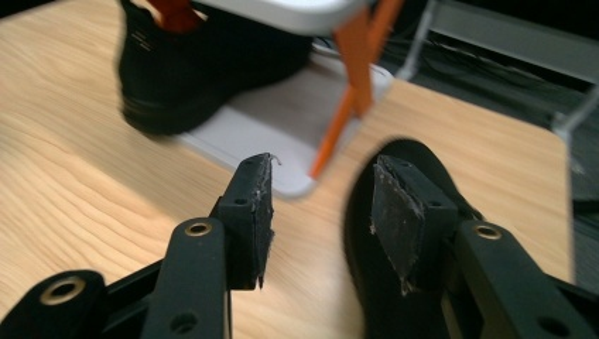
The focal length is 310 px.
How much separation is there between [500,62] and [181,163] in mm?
1975

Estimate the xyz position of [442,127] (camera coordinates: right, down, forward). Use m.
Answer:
(0.174, -0.050, 0.370)

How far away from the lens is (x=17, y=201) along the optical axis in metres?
0.27

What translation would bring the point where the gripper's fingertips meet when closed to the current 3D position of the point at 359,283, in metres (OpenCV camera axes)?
(0.036, 0.079, 0.117)

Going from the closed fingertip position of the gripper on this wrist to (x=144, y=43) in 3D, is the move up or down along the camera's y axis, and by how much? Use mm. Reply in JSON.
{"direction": "up", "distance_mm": 115}

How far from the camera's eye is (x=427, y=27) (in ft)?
4.91

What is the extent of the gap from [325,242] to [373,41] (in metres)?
0.18

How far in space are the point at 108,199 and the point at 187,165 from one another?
0.247 feet

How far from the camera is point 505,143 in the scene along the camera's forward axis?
0.36 m

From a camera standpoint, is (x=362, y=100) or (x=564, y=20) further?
(x=564, y=20)

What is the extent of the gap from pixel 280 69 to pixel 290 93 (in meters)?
0.03

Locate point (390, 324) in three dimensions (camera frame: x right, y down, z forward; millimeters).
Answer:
(58, 99, 194)

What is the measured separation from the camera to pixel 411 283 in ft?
0.26

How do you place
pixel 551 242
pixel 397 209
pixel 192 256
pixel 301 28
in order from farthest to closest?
pixel 551 242
pixel 301 28
pixel 397 209
pixel 192 256

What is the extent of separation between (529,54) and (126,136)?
1.63 meters

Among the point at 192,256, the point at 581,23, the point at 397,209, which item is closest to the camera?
the point at 192,256

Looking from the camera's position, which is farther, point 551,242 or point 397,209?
point 551,242

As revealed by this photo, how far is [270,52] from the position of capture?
1.187 feet

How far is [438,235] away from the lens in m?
0.08

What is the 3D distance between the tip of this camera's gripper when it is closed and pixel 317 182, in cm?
18.9

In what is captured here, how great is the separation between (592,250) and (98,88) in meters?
1.46

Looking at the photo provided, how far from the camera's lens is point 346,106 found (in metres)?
0.28

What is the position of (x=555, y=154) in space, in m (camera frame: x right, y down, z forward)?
(0.297, -0.017, 0.352)

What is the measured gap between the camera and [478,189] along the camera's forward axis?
31.1cm

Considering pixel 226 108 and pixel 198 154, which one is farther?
pixel 226 108

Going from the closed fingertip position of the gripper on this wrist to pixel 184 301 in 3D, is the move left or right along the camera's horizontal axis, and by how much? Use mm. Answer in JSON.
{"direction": "left", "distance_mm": 28}

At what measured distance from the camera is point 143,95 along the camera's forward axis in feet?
0.93
